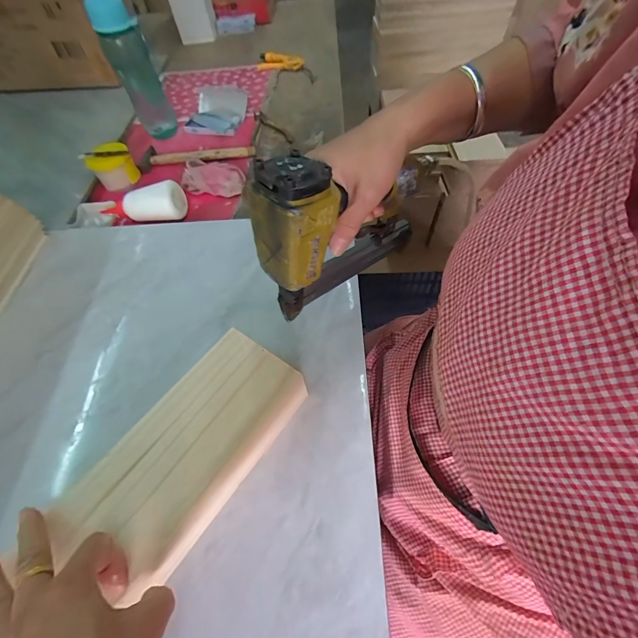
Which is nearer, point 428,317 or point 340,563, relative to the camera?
point 340,563

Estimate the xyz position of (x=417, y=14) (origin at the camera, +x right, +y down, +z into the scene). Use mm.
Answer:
(209, -648, 705)

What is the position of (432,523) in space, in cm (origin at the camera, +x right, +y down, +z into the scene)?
(11.0, 19.8, 32.0)

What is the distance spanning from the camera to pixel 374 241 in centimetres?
40.1

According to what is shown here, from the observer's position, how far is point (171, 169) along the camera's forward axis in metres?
0.706

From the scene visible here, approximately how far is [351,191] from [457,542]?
331 mm

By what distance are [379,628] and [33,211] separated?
2.827 ft

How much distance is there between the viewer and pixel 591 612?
0.425 ft

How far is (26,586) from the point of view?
0.214m

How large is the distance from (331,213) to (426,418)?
22.5 centimetres

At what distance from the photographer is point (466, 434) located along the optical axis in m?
0.190

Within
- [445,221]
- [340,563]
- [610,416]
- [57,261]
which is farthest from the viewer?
[445,221]

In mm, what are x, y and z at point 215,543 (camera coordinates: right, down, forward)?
(-98, 212, 312)

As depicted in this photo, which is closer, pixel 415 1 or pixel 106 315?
pixel 106 315

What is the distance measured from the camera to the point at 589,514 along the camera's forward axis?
127 mm

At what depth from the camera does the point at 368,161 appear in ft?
0.891

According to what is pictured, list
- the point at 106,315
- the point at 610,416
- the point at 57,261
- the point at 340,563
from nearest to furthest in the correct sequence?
the point at 610,416 → the point at 340,563 → the point at 106,315 → the point at 57,261

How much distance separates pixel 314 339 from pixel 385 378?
0.103 m

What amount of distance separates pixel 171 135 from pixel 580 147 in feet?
2.916

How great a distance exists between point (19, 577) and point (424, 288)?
890mm

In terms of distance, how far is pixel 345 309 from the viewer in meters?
0.450

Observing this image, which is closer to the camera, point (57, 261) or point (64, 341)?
point (64, 341)

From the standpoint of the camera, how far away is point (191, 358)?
435mm
